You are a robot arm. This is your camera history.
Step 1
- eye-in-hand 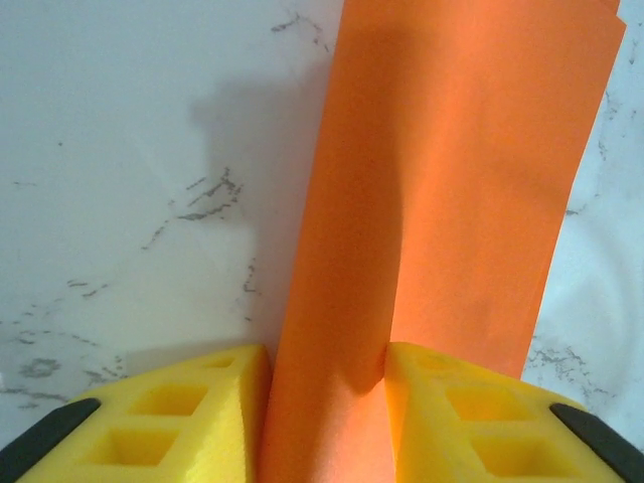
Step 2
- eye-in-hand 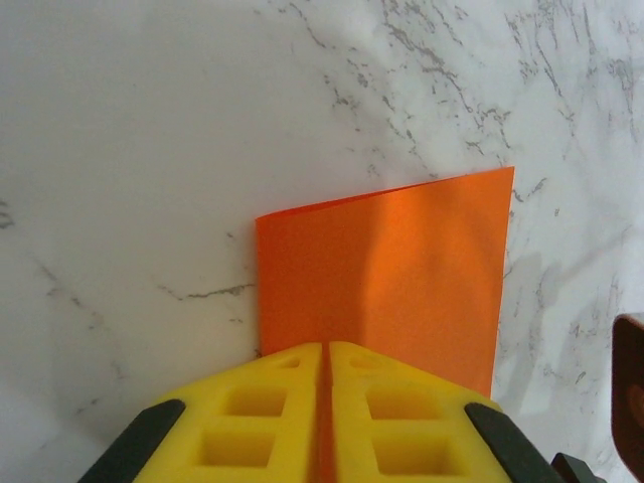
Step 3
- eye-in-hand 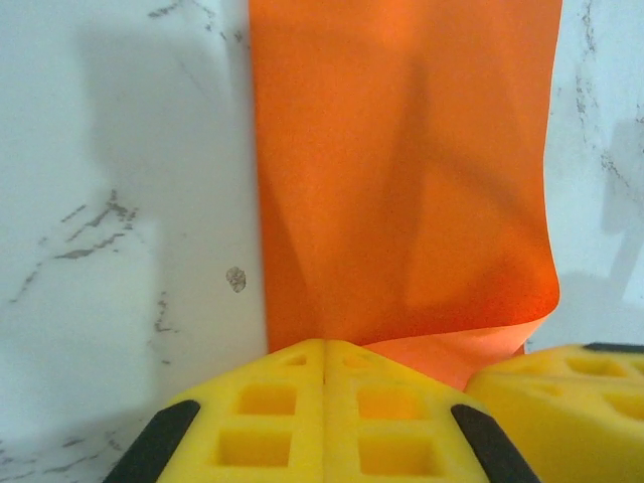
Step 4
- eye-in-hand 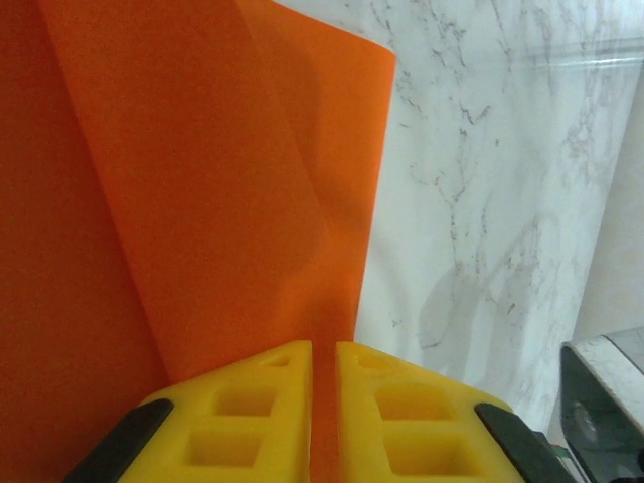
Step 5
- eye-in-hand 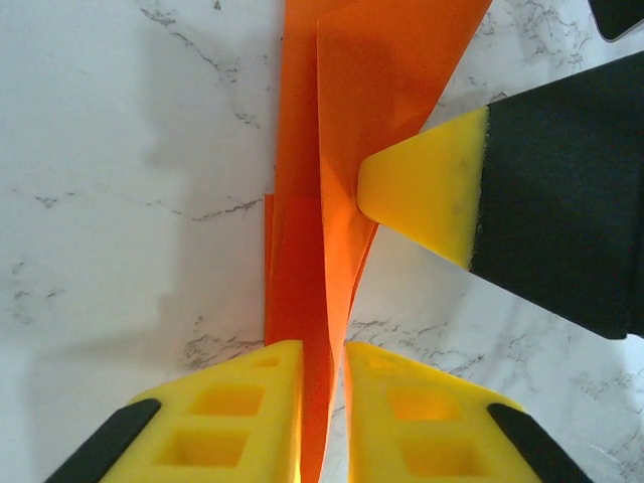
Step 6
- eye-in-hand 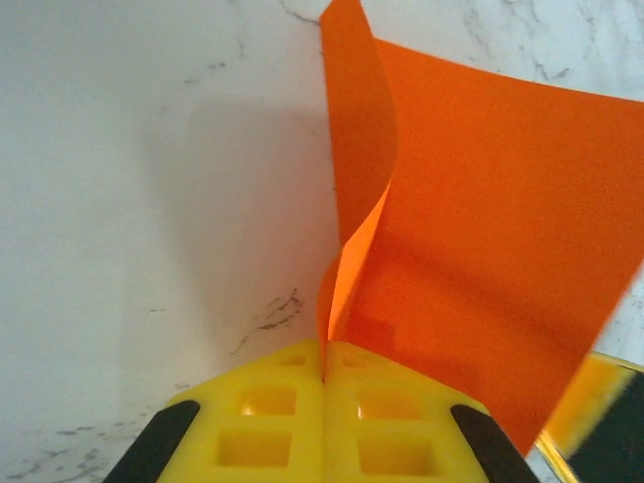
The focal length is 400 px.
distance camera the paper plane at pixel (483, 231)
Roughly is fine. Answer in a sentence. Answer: From the viewpoint of this photo, the paper plane at pixel (483, 231) is 0.10 m away.
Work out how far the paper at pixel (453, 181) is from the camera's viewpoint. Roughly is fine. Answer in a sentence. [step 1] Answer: The distance from the camera to the paper at pixel (453, 181) comes out to 0.10 m.
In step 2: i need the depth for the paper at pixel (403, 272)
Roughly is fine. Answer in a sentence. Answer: The distance between the lens and the paper at pixel (403, 272) is 0.10 m.
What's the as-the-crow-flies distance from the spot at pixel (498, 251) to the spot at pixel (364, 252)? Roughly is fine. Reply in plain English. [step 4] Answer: Straight-line distance, the spot at pixel (498, 251) to the spot at pixel (364, 252): 0.13 m.
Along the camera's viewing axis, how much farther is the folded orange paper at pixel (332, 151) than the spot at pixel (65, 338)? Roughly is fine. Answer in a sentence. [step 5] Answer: How much farther the folded orange paper at pixel (332, 151) is than the spot at pixel (65, 338) from the camera: 0.03 m.
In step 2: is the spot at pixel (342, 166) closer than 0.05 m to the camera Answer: no
